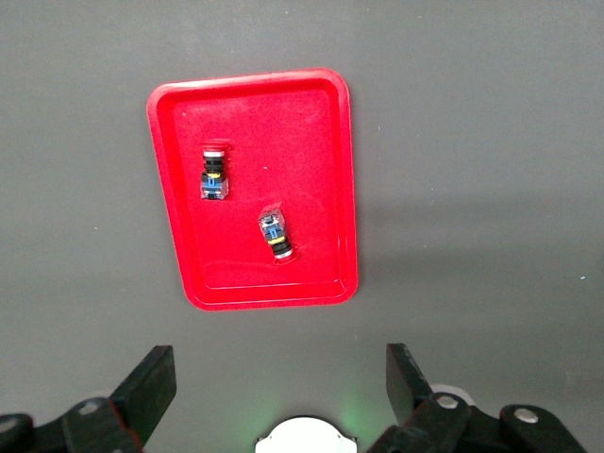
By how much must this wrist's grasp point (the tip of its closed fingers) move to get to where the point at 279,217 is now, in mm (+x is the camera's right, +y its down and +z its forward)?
(-26, -81, 368)

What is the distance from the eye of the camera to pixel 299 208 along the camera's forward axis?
0.542 m

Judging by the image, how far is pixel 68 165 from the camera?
1.753 feet

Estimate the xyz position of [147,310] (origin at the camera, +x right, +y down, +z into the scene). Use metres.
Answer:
(-0.262, 0.134, 0.608)

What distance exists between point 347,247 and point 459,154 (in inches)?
8.03

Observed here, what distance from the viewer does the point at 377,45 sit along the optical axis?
46.9cm

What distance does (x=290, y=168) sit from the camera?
52.4 centimetres

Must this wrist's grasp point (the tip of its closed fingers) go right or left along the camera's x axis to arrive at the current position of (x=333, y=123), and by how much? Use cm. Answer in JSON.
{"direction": "right", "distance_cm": 4.9}

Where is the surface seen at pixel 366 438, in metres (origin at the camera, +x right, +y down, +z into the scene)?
(0.115, 0.388, 0.678)

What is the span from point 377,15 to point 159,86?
11.85 inches

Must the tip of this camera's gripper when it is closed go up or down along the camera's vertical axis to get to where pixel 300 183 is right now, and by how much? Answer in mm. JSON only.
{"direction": "up", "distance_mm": 130}

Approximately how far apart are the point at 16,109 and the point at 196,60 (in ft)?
0.884

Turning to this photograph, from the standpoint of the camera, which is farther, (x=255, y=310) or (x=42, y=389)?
(x=42, y=389)

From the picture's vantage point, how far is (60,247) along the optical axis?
1.891 ft

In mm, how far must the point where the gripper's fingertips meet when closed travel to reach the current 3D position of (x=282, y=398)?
547

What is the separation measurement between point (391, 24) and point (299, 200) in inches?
10.21

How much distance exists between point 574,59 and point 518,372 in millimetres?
486

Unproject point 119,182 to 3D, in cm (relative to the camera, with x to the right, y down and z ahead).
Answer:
(-27.5, -7.1, 54.0)

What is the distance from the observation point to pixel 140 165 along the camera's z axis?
0.530 metres

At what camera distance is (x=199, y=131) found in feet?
1.682

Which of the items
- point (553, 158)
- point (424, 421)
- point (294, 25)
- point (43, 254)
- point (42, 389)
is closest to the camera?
point (424, 421)

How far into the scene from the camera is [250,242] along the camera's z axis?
0.562 meters

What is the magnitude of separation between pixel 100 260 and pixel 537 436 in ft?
2.048

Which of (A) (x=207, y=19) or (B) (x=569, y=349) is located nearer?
(A) (x=207, y=19)

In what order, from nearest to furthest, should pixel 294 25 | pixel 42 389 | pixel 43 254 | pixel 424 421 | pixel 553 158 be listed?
pixel 424 421 < pixel 294 25 < pixel 553 158 < pixel 43 254 < pixel 42 389

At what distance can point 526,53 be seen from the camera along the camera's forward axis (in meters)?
0.465

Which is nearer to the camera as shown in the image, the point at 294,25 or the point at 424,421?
the point at 424,421
